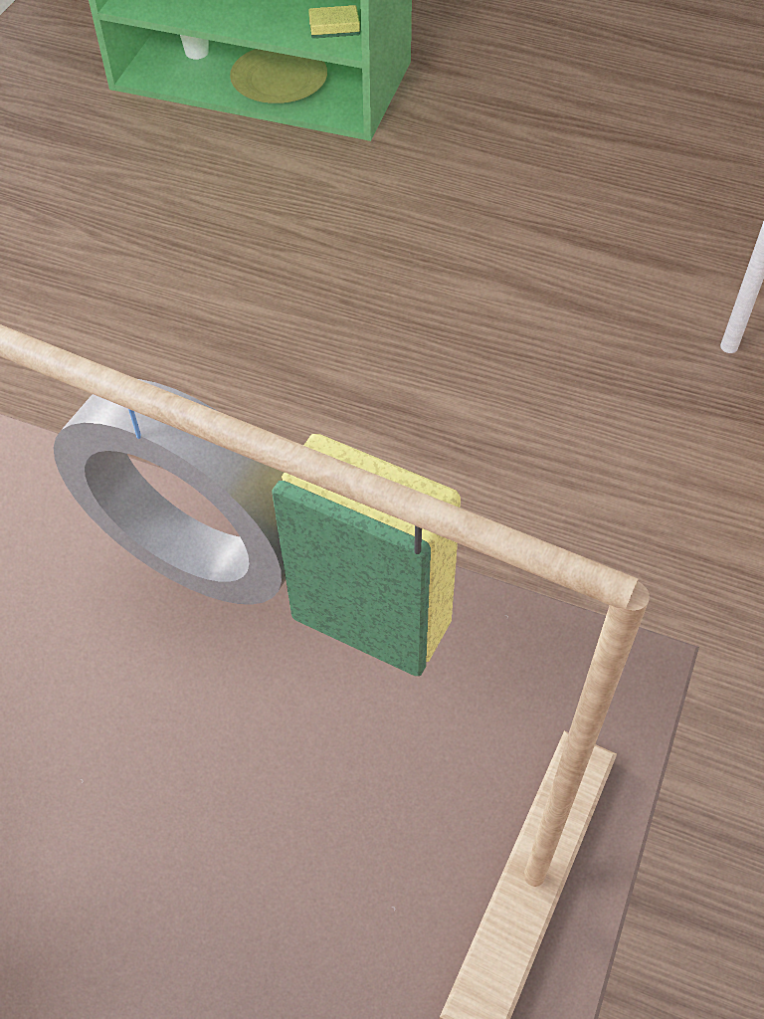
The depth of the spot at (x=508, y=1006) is 53.2 centimeters.
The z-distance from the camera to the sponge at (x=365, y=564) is 39.8 centimeters.
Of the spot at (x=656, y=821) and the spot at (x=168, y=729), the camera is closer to the spot at (x=168, y=729).
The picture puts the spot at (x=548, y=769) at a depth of 59.9 centimeters.
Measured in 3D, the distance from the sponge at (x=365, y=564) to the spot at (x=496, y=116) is 198.1 centimeters.
